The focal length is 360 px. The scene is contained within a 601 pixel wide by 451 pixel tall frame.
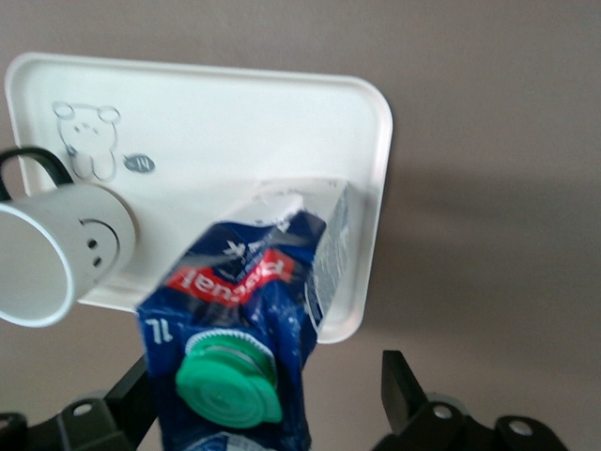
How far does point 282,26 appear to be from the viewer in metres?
0.26

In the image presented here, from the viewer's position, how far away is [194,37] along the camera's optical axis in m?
0.27

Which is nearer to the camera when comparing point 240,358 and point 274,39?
point 240,358

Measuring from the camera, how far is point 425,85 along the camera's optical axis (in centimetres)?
25.5

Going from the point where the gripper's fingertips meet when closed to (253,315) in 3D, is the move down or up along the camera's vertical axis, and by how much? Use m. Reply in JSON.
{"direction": "up", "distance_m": 0.032}

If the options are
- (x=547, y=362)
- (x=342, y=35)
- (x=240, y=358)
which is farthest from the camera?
(x=547, y=362)

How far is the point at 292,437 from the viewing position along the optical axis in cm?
11.6

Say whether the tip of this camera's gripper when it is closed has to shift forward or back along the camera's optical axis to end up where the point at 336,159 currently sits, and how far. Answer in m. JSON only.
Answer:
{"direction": "forward", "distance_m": 0.114}

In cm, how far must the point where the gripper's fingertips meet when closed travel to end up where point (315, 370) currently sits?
20.4

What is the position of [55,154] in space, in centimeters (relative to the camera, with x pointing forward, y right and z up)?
(31.3, -21.5, 6.3)

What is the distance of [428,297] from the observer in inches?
12.08

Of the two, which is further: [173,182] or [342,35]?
[173,182]

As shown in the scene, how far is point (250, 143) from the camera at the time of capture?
0.934ft

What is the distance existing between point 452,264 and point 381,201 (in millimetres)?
78

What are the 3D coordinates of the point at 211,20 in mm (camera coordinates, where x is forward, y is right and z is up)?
(262, -66, 150)

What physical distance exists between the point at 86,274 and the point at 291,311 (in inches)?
8.60

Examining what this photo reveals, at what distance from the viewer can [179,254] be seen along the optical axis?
328 millimetres

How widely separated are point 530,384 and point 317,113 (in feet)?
0.98

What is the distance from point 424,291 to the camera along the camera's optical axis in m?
0.31

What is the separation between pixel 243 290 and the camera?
128mm

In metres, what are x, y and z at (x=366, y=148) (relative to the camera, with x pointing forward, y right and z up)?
(0.271, 0.047, 0.058)

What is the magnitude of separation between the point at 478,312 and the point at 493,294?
0.02 m

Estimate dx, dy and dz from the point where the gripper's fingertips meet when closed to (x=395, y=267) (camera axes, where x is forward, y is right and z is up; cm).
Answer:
(13.9, 8.8, 2.6)

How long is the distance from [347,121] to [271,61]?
0.07 m

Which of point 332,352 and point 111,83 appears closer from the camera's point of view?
point 111,83

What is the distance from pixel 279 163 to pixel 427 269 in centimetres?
14.8

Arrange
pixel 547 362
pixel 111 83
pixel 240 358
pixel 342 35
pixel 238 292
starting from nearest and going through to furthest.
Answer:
1. pixel 240 358
2. pixel 238 292
3. pixel 342 35
4. pixel 111 83
5. pixel 547 362
